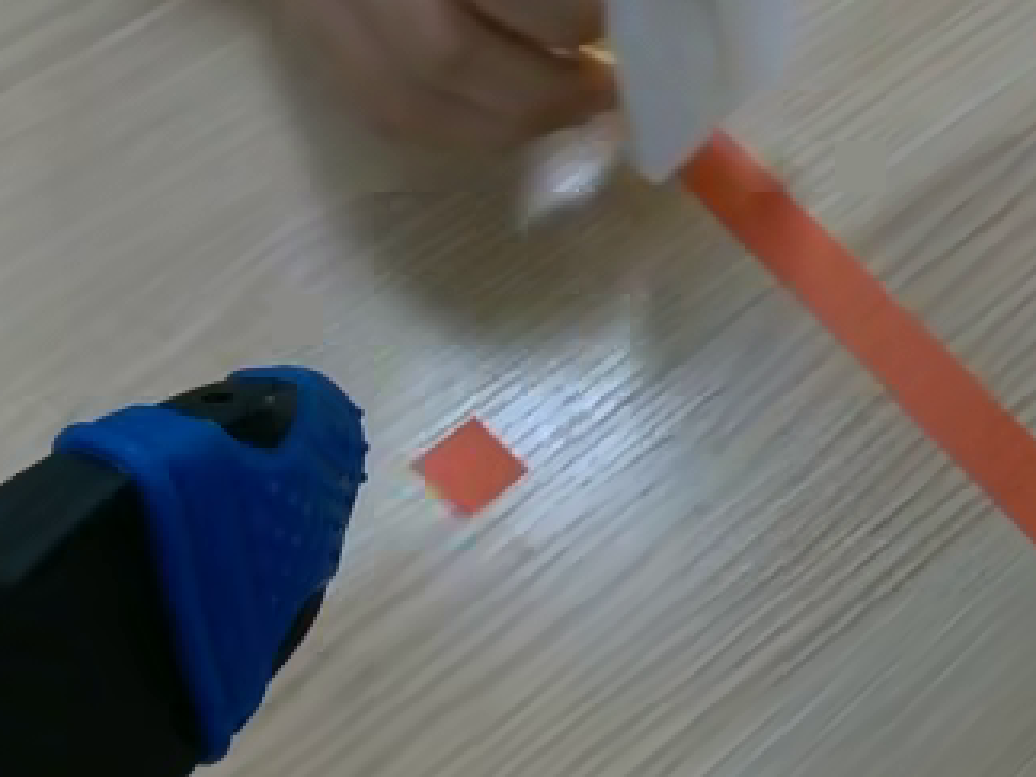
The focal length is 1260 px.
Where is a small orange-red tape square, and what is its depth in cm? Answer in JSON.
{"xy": [471, 465], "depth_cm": 29.7}
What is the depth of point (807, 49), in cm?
36.0
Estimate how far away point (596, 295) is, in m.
0.319
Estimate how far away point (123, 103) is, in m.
0.343
